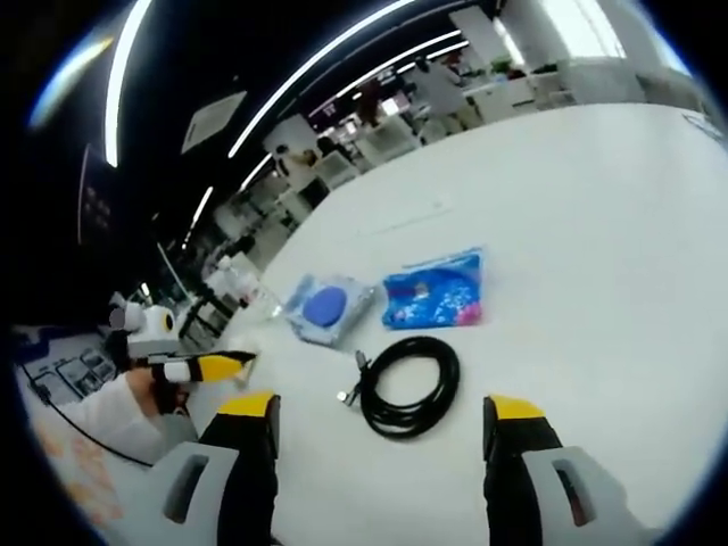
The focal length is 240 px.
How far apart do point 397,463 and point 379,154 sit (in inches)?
104.57

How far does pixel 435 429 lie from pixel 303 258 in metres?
0.609

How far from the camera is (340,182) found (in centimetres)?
281.8

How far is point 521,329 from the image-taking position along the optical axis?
7.62 inches

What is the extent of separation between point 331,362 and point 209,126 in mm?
3674

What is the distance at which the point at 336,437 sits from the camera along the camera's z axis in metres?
0.221

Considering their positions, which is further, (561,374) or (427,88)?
(427,88)

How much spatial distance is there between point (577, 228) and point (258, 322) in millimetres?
673

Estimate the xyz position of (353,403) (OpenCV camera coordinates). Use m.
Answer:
(-0.025, 0.132, 0.244)

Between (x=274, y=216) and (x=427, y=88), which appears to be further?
(x=274, y=216)

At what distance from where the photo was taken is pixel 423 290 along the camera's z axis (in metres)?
0.291

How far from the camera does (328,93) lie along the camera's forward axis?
139.49 inches

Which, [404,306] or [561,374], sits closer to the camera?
[561,374]

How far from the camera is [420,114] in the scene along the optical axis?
8.340 ft

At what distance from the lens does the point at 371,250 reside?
469 mm

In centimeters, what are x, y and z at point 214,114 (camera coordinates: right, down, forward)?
(-208.2, -219.4, 196.9)

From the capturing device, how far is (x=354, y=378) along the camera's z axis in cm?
27.0
